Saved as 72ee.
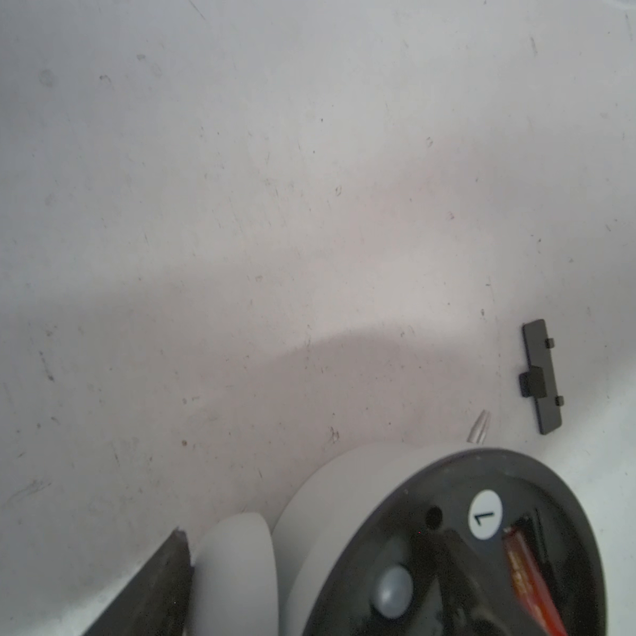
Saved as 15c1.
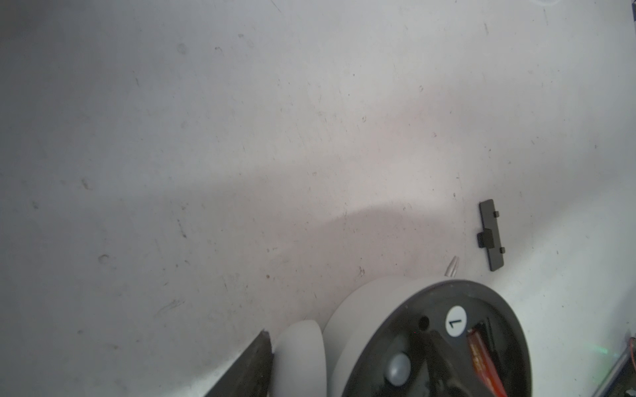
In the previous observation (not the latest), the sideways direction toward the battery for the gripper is right.
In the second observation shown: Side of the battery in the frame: right.
